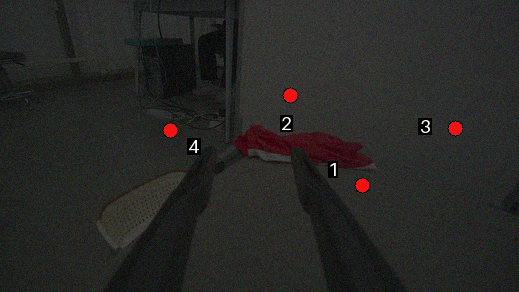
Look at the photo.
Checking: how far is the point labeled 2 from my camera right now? 80.2 centimeters.
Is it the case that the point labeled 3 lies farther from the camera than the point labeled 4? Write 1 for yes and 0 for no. 0
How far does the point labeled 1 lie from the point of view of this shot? 37.5 centimeters.
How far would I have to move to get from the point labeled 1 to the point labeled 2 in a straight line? 50.7 centimeters.
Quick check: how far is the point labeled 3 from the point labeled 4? 142.3 centimeters.
